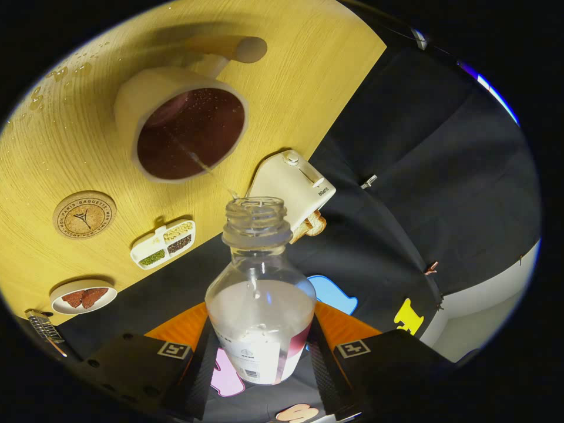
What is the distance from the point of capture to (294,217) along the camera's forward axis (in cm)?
41.2

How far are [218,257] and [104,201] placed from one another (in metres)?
0.48

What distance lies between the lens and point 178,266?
53.8 centimetres

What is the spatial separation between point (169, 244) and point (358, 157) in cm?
93.4

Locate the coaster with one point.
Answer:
(84, 214)

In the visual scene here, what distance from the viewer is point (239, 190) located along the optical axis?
0.47 metres

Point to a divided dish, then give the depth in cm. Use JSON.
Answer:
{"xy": [162, 244], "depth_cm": 33.4}

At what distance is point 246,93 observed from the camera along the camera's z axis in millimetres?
219

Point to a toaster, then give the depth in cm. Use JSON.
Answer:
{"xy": [293, 188], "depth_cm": 38.6}

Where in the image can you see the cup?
(181, 126)

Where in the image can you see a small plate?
[83,296]

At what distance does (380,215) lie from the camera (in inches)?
37.14

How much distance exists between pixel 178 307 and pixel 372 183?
105.3 cm

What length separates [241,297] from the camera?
0.281 ft

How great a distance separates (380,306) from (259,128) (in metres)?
0.93

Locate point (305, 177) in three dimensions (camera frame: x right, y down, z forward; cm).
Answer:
(5.1, -8.1, 39.7)

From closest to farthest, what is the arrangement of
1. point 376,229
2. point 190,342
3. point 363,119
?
point 190,342
point 363,119
point 376,229

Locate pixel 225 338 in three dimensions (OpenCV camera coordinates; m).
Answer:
(-0.030, 0.082, 0.083)

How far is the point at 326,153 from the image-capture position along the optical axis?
38.63 inches

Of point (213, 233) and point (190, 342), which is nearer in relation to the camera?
point (190, 342)

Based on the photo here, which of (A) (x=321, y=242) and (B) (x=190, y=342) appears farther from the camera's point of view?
(A) (x=321, y=242)

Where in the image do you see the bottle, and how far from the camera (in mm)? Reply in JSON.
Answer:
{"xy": [260, 294], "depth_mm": 86}

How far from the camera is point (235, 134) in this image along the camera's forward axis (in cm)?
12.5
